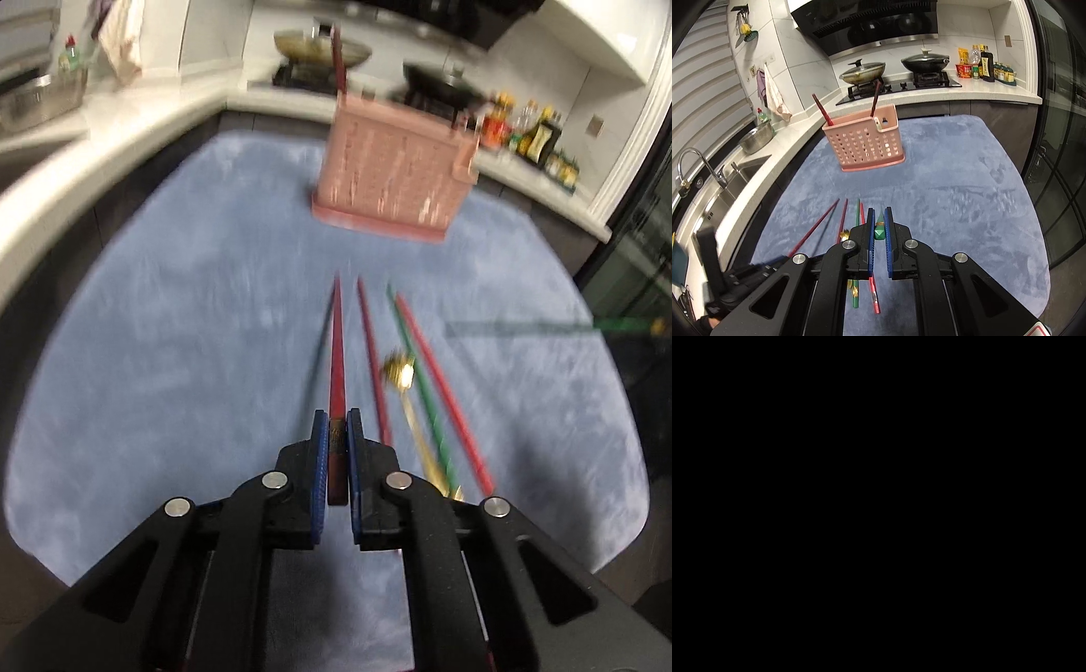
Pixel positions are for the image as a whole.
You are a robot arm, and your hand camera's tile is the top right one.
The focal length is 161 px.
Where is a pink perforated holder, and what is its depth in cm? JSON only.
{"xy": [863, 139], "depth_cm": 38.6}
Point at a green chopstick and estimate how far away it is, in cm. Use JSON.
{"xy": [879, 228], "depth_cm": 10.8}
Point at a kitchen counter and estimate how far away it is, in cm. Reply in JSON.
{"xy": [983, 90], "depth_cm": 63.7}
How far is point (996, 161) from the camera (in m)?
0.343
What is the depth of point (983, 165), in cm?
34.7
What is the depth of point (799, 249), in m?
0.301
